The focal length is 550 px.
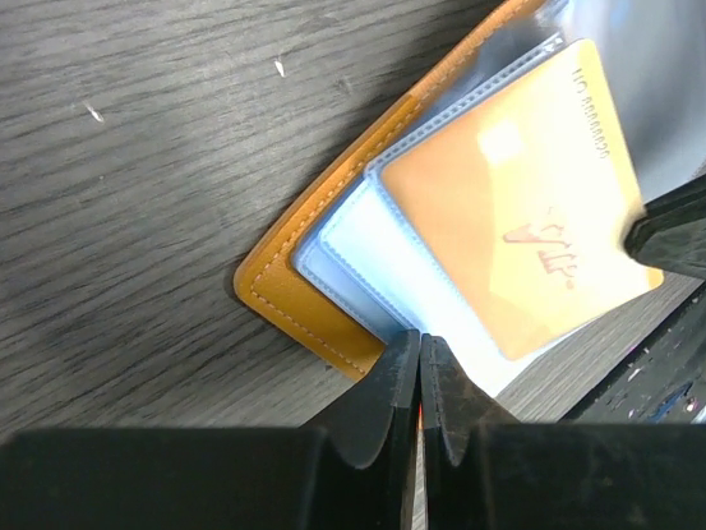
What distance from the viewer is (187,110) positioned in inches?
4.15

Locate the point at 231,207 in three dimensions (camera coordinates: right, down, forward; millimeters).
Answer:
(-24, -11, 116)

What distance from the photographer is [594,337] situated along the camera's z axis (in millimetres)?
228

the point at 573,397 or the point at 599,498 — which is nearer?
the point at 599,498

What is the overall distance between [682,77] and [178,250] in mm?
147

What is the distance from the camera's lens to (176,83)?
103 mm

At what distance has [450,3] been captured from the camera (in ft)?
0.429

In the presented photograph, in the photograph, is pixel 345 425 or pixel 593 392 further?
pixel 593 392

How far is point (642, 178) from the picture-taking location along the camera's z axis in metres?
0.158

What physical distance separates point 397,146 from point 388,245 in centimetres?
2.3

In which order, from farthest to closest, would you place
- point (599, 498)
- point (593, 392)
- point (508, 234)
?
point (593, 392) > point (508, 234) > point (599, 498)

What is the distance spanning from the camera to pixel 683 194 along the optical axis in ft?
0.450

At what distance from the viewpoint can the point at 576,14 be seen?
0.126 m

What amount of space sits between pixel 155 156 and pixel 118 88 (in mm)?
12

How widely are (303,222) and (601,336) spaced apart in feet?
0.551

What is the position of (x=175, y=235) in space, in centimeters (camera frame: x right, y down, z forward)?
(-3.3, -0.6, 11.1)

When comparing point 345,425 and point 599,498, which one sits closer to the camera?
point 599,498

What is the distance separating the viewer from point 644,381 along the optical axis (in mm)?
278

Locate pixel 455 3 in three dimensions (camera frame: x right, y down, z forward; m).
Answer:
(0.025, -0.063, 0.131)

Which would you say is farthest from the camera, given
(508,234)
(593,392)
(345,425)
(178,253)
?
(593,392)

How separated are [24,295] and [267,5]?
6.7 cm

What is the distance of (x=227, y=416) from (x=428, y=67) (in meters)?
0.095

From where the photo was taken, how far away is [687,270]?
0.142 metres
